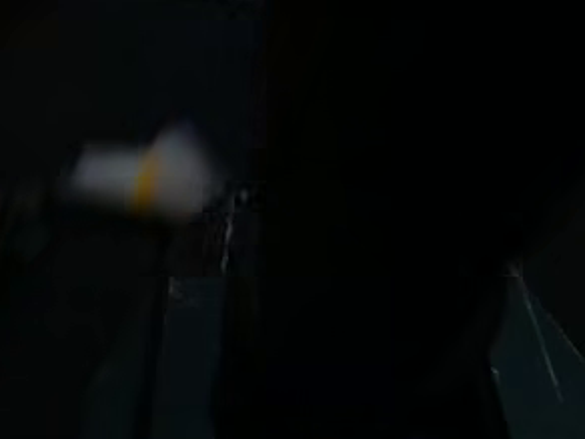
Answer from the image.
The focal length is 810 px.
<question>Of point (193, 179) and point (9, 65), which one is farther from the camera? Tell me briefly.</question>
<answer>Farther: point (9, 65)</answer>
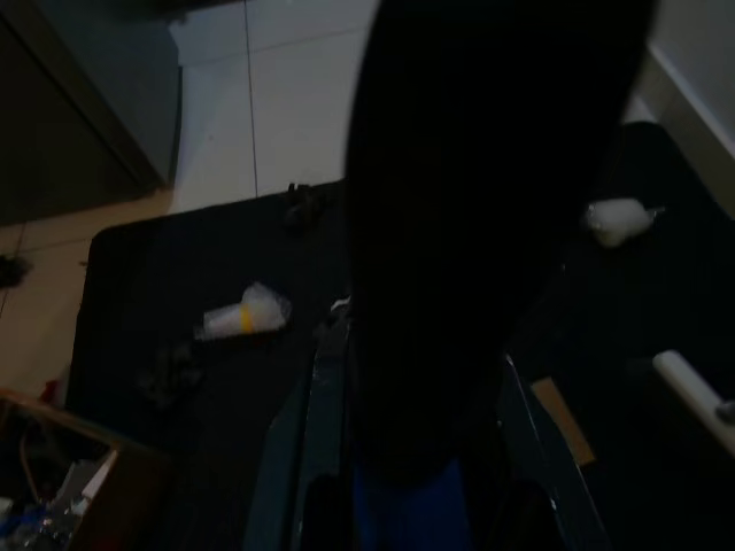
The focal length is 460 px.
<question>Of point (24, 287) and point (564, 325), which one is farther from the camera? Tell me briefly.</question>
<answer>Farther: point (24, 287)</answer>
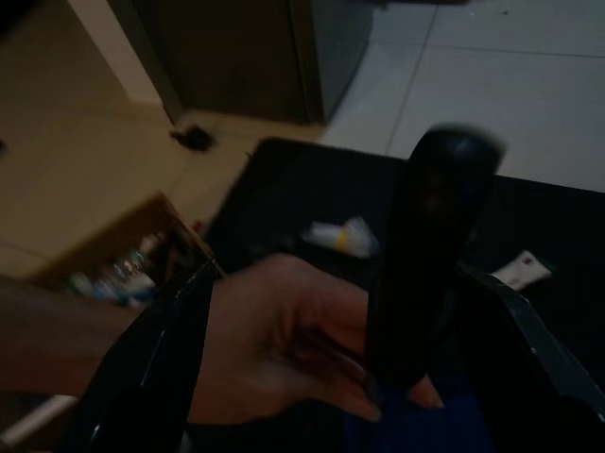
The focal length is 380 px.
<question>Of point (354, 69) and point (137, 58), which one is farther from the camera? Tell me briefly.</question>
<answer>Farther: point (354, 69)</answer>
